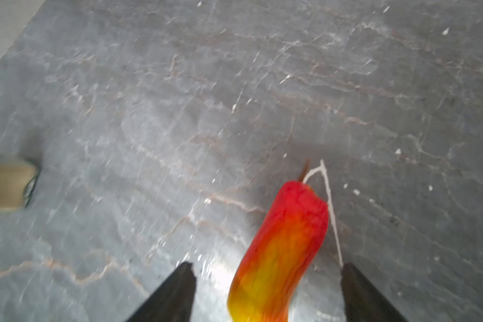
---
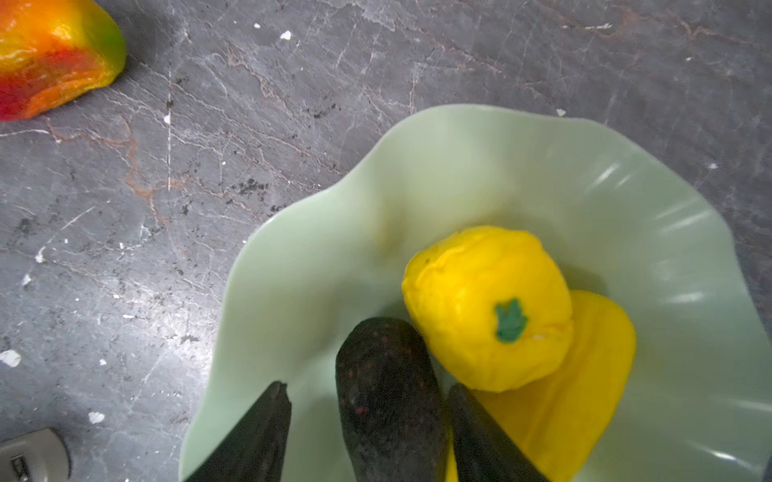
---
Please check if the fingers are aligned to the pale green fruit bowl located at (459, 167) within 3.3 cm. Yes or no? No.
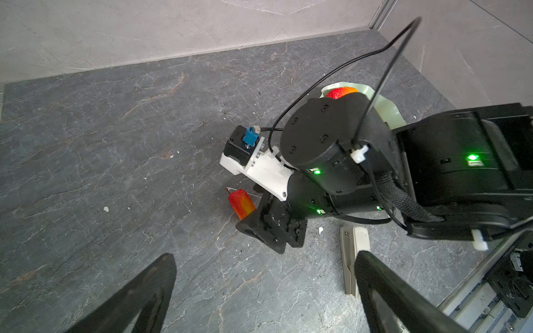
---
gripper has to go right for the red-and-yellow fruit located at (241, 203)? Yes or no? No.
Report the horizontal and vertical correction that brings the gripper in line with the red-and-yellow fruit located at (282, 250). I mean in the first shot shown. Right 0.6 cm, up 0.4 cm.
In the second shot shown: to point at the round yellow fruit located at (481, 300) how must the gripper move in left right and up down Right 3.9 cm, up 2.7 cm.
